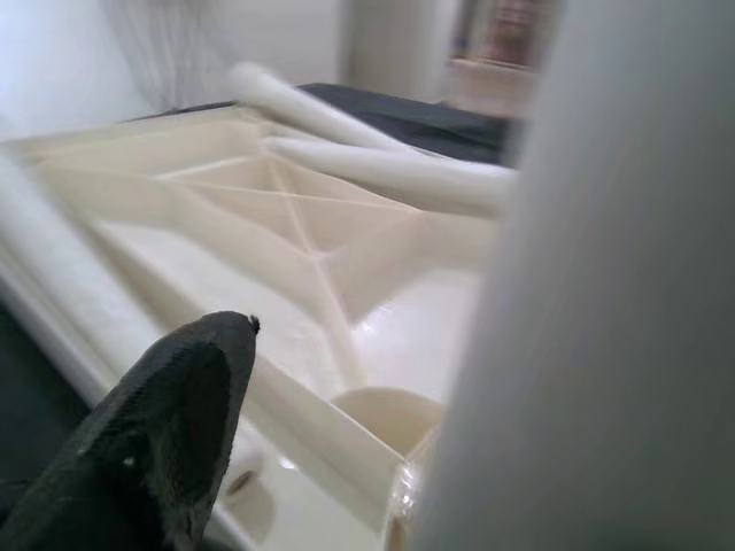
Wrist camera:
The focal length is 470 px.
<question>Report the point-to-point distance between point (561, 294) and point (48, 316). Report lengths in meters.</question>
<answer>Roughly 0.201m in a straight line.</answer>
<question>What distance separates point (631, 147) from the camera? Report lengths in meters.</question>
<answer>Point (631, 147) sits about 0.057m away.</answer>
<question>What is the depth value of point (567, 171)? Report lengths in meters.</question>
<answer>Somewhere near 0.064m.</answer>
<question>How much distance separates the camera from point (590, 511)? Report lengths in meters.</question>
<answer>0.056m, roughly.</answer>
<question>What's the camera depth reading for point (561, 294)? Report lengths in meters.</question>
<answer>0.062m.</answer>
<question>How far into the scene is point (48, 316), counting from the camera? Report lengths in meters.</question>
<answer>Estimated at 0.189m.</answer>
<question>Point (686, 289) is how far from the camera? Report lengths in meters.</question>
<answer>Close to 0.053m.</answer>
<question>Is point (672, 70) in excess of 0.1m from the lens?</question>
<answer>no</answer>
